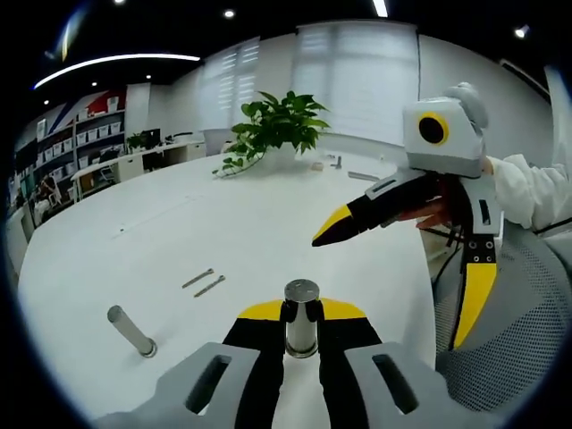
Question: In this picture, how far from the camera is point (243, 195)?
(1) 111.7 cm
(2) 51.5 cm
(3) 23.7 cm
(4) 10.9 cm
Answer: (2)

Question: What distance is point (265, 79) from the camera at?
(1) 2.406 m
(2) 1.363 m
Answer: (1)

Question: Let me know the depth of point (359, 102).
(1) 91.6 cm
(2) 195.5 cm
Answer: (2)

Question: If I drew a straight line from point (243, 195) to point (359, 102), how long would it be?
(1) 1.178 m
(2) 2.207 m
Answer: (2)

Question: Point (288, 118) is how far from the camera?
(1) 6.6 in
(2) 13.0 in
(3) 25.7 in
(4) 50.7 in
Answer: (3)

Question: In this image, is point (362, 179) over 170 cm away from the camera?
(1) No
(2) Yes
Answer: (1)

